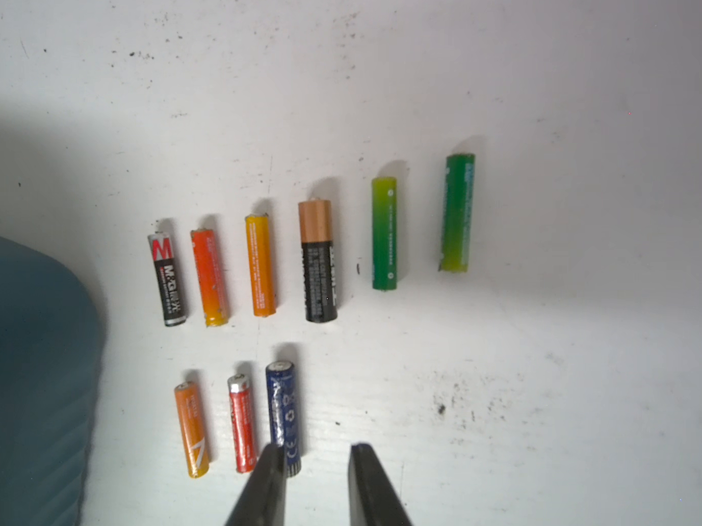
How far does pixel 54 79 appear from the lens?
0.513 feet

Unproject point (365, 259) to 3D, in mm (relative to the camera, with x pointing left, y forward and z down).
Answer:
(-5, 151, -1)

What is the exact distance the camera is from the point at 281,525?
0.086m

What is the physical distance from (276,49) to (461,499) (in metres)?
0.201

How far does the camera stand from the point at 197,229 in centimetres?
15.7

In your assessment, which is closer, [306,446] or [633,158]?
[633,158]

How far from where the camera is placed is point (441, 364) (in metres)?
0.153

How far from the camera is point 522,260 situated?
146mm

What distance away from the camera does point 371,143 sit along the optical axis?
147 mm

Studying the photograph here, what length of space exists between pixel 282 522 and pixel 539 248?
127mm

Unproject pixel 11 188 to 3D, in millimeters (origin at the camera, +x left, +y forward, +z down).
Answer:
(184, 163, -38)

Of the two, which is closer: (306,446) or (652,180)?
(652,180)

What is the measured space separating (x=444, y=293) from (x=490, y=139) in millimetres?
59

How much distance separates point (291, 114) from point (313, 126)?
0.037ft

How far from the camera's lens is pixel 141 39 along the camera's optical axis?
5.94 inches

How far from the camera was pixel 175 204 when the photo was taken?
156mm

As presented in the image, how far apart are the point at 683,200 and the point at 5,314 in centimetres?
25.0

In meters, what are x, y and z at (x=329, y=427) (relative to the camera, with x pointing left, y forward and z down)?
(0.011, 0.160, 0.072)

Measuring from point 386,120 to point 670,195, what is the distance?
10.5cm

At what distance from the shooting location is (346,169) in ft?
0.487
